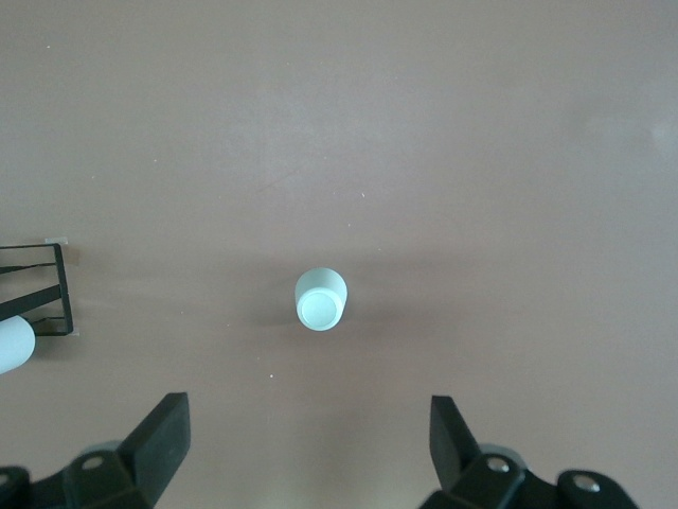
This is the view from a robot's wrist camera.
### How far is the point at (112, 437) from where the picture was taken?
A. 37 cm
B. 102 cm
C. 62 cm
C

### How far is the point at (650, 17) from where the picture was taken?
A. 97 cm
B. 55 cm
B

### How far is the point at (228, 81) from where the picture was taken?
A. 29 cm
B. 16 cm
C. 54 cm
C

